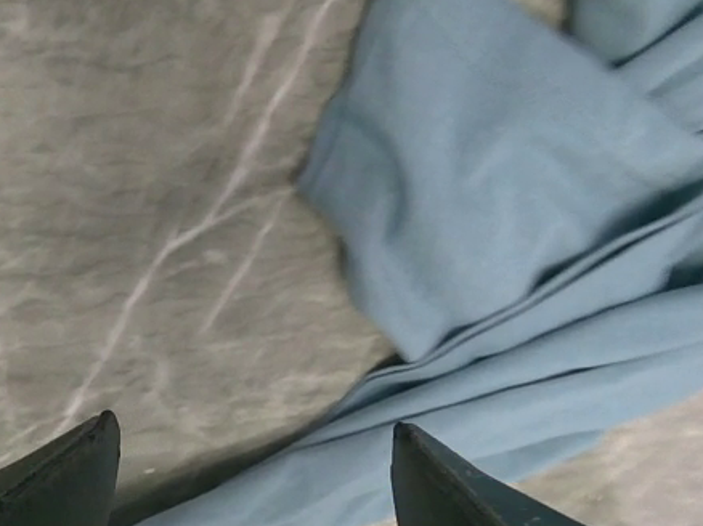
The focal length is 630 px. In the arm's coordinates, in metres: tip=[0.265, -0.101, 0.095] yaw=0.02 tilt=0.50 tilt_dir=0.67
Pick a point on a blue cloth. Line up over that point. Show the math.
Blue cloth: pixel (560, 210)
Spot straight below the gripper: (161, 279)
Gap right in the picture ≈ 0.139 m
Gap up in the picture ≈ 0.018 m
Picture right, in the arm's axes = (cos(yaw), sin(yaw)) = (cos(0.02), sin(0.02)) = (1.000, 0.020)
Picture up, in the arm's axes = (-sin(yaw), cos(yaw)) = (-0.020, 1.000)
Move = gap right × picture right + gap up × picture up = 0.139 × (1.000, 0.020) + 0.018 × (-0.020, 1.000) = (0.139, 0.021) m
Goal = tip + move = (0.265, -0.101) + (0.139, 0.021) = (0.404, -0.080) m
Length of the move = √(0.139² + 0.021²) = 0.141 m
Lined up already (within 0.02 m)? 0.141 ≥ 0.02, so no
